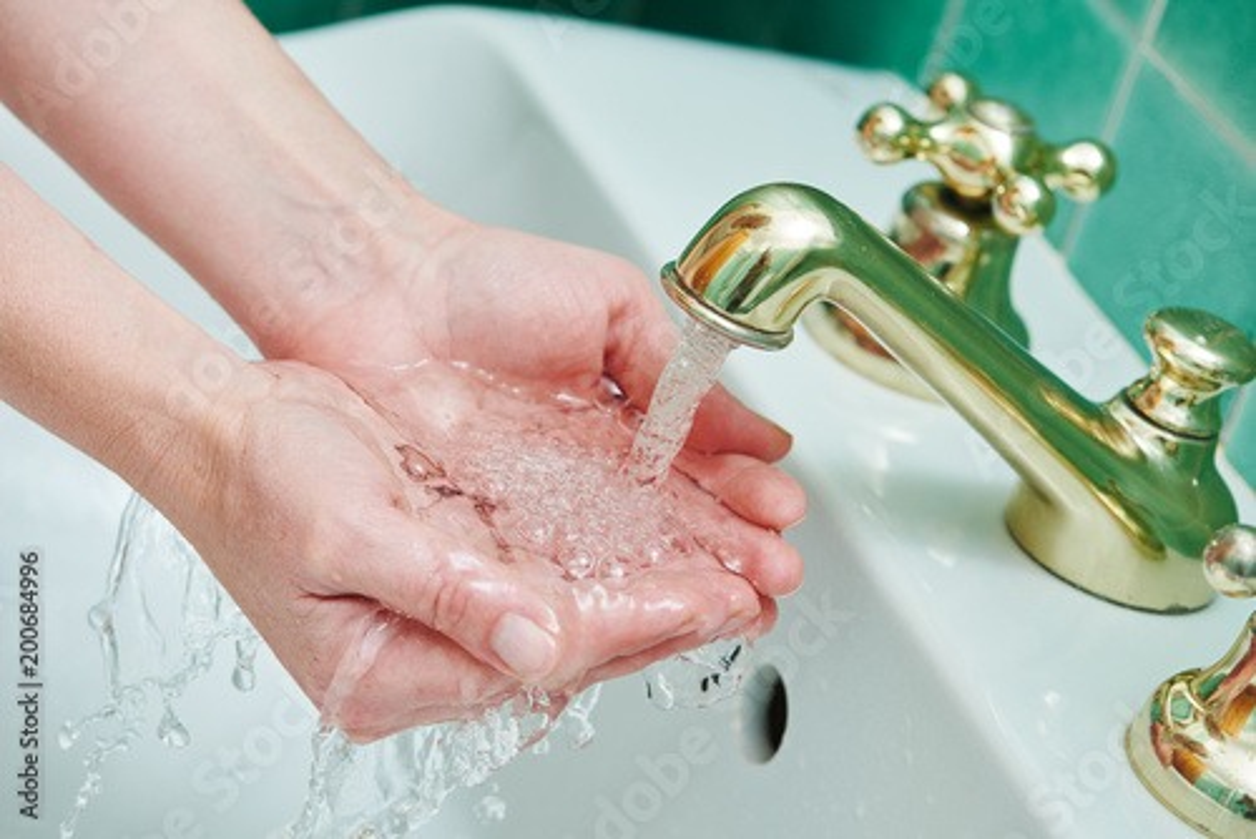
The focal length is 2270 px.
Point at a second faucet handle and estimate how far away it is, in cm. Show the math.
Position in the image: (990, 154)
Endpoints: (865, 114), (1104, 192)
Span in the image = sqrt((1104 - 865)^2 + (192 - 114)^2) = 251 px
Physical span: about 7.2 cm
Depth = focal length * physical span / span in the image = 2270 * 7.2 / 251 = 65.1 cm
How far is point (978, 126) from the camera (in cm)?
65.5
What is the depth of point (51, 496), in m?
0.727
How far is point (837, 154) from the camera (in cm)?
80.9
